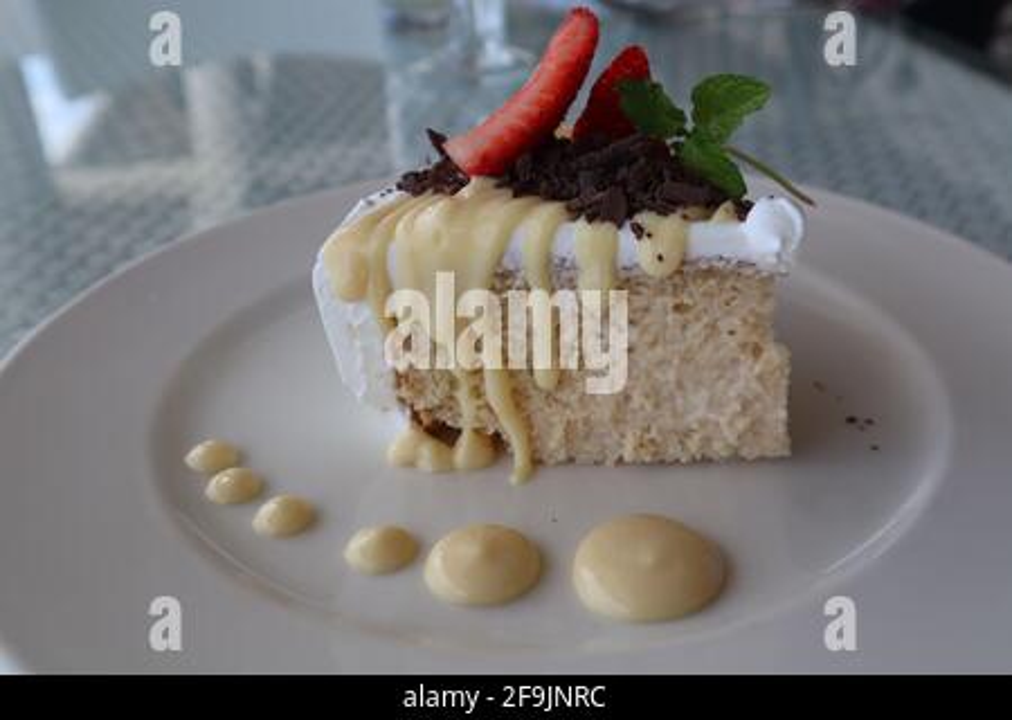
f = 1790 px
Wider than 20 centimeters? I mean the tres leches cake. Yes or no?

No.

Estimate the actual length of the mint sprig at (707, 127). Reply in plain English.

That's around 4.5 centimeters.

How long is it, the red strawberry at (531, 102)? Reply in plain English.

4.0 centimeters, roughly.

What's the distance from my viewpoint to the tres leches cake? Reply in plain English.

34.8 centimeters, roughly.

